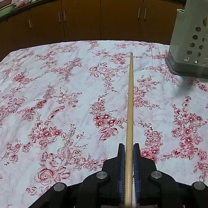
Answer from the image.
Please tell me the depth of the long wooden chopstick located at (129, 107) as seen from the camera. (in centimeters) Approx. 14.7 cm
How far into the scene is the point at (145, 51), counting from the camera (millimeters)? Approx. 259 mm
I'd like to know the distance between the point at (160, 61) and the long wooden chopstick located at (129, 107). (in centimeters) Approx. 14.0 cm
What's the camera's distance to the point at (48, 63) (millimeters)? Approx. 247 mm
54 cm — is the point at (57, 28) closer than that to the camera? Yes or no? No
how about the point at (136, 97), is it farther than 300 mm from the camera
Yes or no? No
